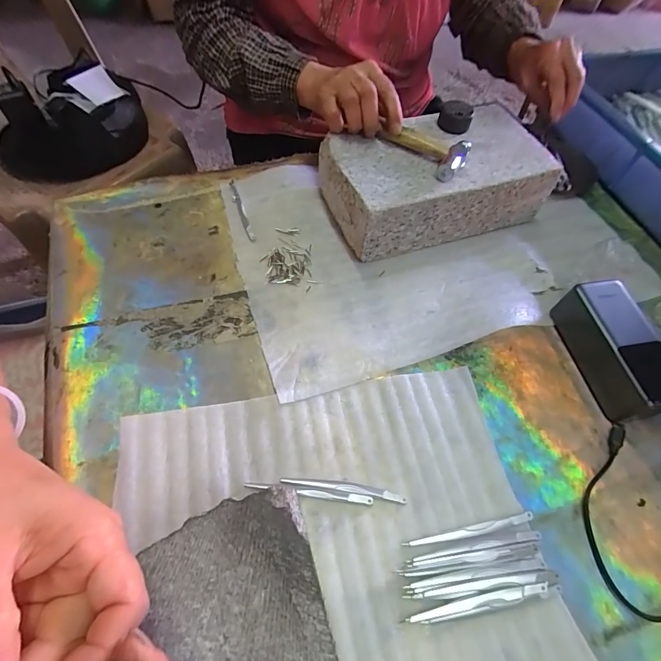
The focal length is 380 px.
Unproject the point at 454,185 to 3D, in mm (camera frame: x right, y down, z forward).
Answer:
(130, -152, 395)

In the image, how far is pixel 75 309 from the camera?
0.38 meters

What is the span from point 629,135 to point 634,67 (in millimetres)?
276

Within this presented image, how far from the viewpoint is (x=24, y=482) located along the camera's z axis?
0.18 meters

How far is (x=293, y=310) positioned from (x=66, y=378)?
0.22 m

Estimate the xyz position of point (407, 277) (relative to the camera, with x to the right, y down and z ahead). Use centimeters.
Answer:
(8.9, -6.1, 43.3)

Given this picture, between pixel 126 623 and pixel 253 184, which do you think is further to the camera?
pixel 253 184

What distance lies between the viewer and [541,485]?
32.2 centimetres

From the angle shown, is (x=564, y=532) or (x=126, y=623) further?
(x=564, y=532)

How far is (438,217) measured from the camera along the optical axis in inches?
16.23

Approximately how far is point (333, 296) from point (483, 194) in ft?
0.65

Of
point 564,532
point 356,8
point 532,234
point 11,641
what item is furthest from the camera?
point 356,8

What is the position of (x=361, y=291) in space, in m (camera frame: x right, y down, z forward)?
(0.035, -0.043, 0.417)

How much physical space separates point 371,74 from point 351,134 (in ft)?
0.21

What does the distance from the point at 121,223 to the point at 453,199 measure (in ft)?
1.25

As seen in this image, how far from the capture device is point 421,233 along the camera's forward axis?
1.400 feet

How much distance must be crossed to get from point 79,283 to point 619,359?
535mm

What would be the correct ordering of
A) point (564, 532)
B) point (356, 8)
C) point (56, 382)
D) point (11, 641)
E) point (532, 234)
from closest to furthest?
1. point (11, 641)
2. point (564, 532)
3. point (56, 382)
4. point (532, 234)
5. point (356, 8)

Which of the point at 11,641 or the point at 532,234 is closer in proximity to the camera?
the point at 11,641

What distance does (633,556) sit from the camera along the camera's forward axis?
0.30 m

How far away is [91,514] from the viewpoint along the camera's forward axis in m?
0.18

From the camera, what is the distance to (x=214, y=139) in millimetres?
1438

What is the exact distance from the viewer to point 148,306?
38.8 cm
